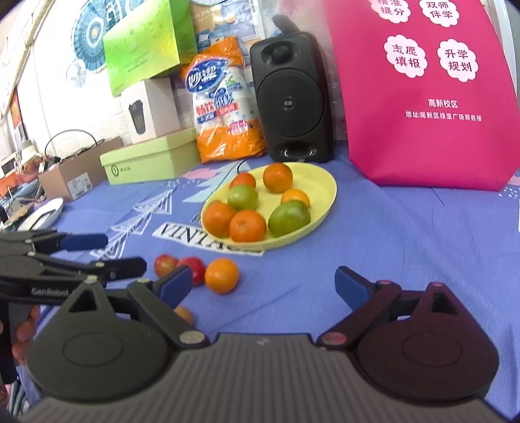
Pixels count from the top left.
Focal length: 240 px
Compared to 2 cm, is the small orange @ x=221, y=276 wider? Yep.
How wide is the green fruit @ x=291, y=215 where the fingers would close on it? 3.2 cm.
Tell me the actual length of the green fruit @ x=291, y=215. 4.6 cm.
